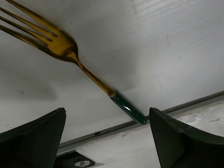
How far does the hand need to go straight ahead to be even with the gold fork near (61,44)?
about 0.6 inches
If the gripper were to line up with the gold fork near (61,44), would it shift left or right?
left
